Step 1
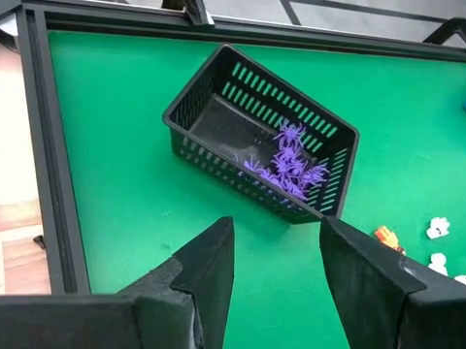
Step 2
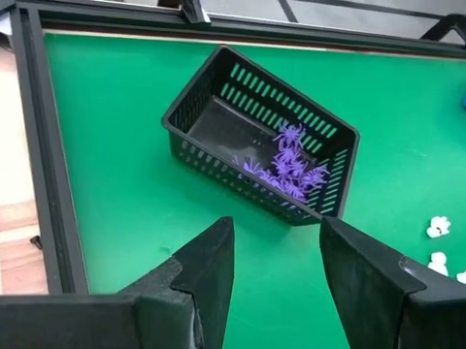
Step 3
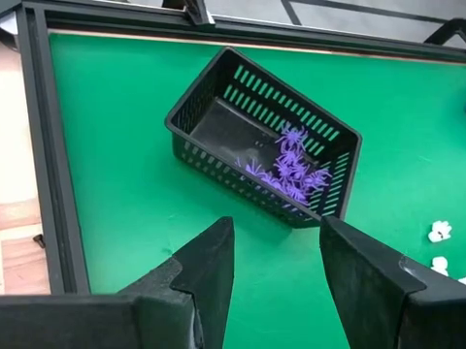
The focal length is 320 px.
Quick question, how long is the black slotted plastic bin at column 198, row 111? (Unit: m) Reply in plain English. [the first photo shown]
Physically, the black slotted plastic bin at column 198, row 111 is about 0.155 metres in length.
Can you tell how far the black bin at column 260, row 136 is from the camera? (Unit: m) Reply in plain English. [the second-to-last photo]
The black bin at column 260, row 136 is at a depth of 0.313 metres.
